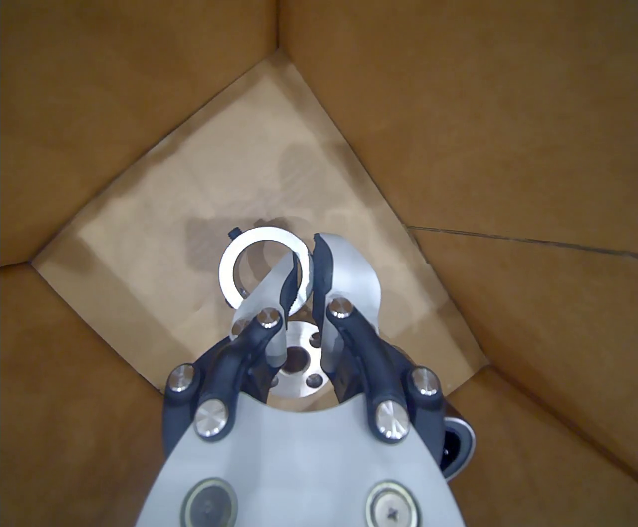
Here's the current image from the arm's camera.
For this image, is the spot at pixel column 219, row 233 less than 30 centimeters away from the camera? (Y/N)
Y

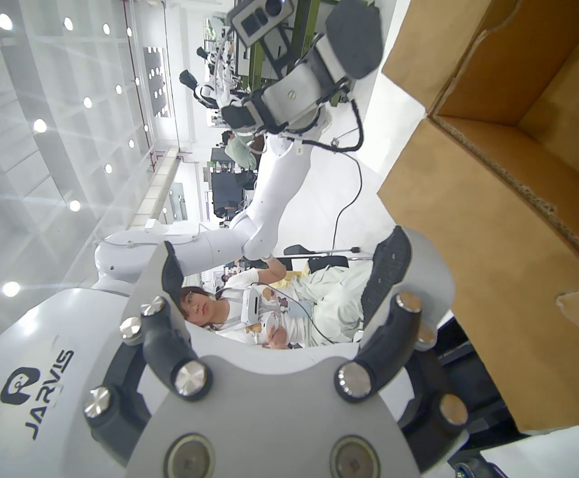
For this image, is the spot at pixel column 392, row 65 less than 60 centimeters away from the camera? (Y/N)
Y

